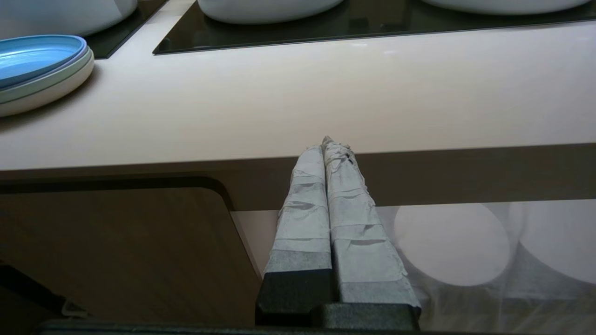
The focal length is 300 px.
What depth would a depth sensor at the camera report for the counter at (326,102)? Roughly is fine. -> About 36 centimetres
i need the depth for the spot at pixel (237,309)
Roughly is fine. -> About 57 centimetres
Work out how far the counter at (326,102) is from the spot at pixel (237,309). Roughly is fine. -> About 43 centimetres
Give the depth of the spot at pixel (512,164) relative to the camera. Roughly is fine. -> About 30 centimetres
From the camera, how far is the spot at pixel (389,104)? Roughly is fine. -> About 35 centimetres
